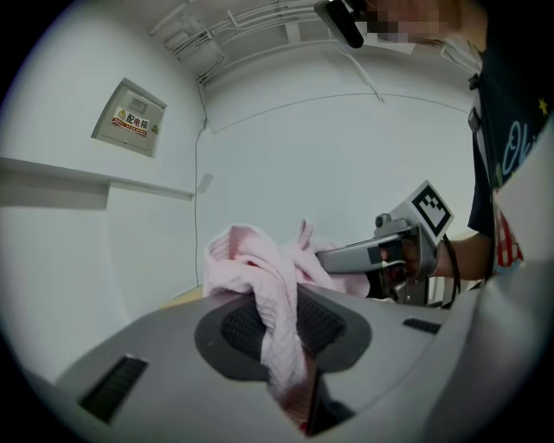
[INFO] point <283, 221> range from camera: 93.5 cm
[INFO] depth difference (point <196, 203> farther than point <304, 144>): 15.0 cm
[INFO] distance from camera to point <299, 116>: 87.5 cm
